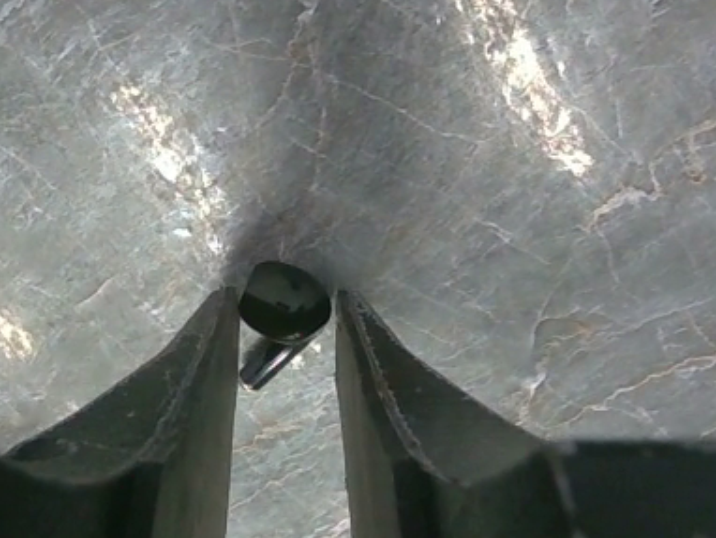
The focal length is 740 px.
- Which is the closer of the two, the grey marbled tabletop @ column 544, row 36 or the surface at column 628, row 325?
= grey marbled tabletop @ column 544, row 36
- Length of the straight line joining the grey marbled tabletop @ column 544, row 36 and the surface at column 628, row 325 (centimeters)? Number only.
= 6.2
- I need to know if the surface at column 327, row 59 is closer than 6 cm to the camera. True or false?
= false
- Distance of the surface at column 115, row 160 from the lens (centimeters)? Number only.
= 13.9
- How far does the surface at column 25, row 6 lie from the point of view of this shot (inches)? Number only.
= 4.9
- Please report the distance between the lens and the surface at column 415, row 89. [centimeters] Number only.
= 13.3
